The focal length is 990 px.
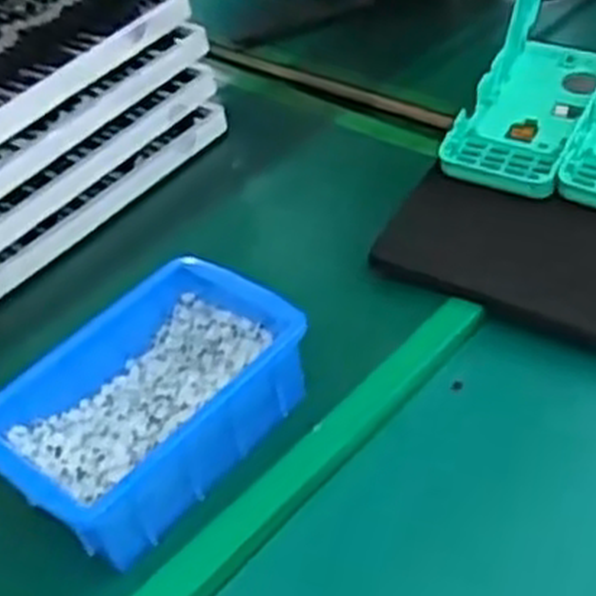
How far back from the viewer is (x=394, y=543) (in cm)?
46.8

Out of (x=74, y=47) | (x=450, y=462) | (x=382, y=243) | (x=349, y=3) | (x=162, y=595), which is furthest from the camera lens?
(x=349, y=3)

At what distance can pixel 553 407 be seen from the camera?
52.0 cm

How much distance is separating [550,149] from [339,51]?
0.268 metres

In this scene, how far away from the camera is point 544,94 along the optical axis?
0.638 m

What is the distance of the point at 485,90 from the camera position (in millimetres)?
641

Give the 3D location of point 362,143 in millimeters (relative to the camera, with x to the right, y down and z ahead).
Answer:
(45, -107, 680)

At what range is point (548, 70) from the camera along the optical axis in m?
0.660

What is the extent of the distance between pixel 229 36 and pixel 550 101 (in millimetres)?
296

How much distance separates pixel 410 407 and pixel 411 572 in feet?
0.307

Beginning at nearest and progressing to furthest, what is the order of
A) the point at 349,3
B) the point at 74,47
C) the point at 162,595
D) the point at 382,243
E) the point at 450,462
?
1. the point at 162,595
2. the point at 450,462
3. the point at 382,243
4. the point at 74,47
5. the point at 349,3

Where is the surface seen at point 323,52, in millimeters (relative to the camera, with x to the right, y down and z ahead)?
(21, -204, 810)

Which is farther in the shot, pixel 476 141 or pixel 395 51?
pixel 395 51

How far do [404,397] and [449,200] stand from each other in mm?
135

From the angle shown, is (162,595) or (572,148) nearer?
(162,595)

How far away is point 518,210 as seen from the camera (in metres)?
0.580

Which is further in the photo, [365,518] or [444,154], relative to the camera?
[444,154]

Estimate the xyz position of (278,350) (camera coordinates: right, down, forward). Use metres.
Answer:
(-0.009, 0.025, 0.482)

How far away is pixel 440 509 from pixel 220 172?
31.1cm

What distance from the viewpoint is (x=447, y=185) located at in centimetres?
59.8

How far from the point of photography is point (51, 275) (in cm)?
62.6

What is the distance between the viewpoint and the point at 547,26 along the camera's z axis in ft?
2.611

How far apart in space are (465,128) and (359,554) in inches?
11.19
